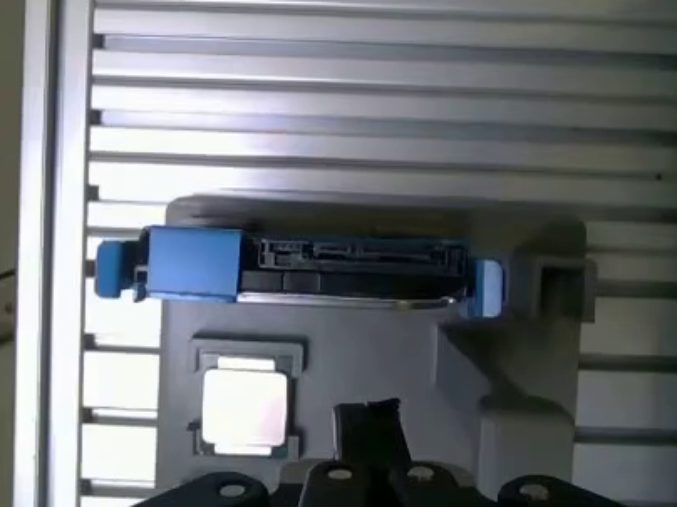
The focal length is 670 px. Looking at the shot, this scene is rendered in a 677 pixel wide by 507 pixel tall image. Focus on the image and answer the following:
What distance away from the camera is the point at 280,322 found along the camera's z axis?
1.133 ft

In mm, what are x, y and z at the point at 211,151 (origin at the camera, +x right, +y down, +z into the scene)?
(-66, -54, 345)

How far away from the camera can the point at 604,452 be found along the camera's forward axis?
36.2cm

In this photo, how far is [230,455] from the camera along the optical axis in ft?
1.126

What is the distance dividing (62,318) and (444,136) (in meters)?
0.224

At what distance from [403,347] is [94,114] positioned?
205 mm

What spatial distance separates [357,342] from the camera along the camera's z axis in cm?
34.6

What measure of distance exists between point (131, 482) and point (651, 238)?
0.307 metres

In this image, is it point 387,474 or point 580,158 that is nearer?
point 387,474

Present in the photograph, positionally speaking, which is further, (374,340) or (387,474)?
(374,340)

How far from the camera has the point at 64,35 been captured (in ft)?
1.129

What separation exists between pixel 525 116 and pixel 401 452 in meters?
0.252

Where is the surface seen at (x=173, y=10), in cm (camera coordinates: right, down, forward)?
(-8.7, -12.8, 34.3)

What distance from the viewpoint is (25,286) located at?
1.135 feet

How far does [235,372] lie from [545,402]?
0.167 m

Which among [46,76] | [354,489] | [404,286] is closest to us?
[354,489]

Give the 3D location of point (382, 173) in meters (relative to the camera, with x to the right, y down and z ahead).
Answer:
(0.023, -0.042, 0.347)

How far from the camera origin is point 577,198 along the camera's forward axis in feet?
1.158

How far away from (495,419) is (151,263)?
0.119 meters

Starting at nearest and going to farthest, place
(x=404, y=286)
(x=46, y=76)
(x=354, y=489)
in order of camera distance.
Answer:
1. (x=354, y=489)
2. (x=404, y=286)
3. (x=46, y=76)

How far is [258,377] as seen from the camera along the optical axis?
340 mm

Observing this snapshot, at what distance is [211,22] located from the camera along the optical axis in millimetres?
343
